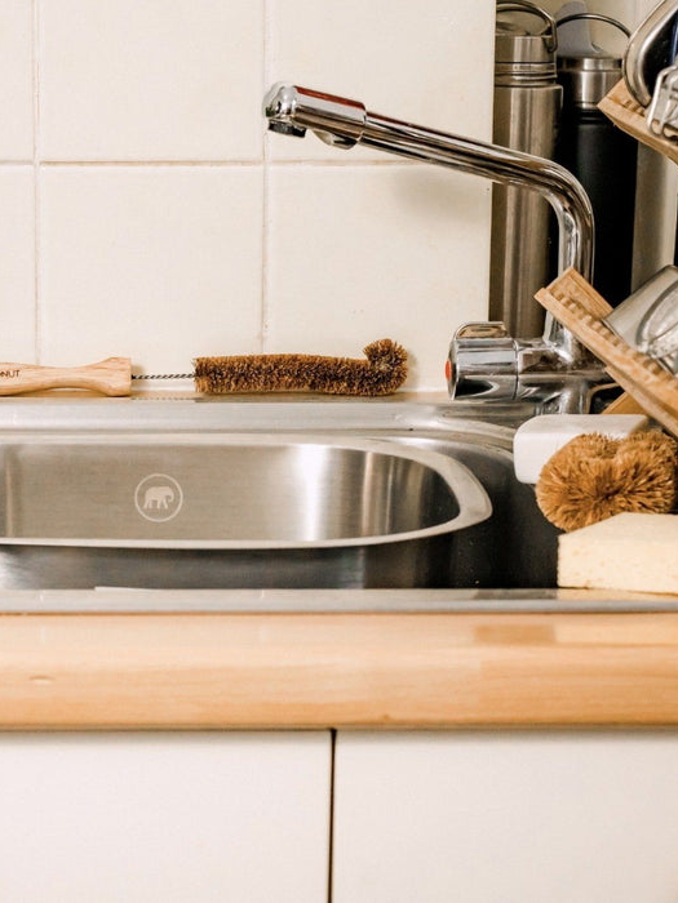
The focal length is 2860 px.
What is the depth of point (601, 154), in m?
1.819
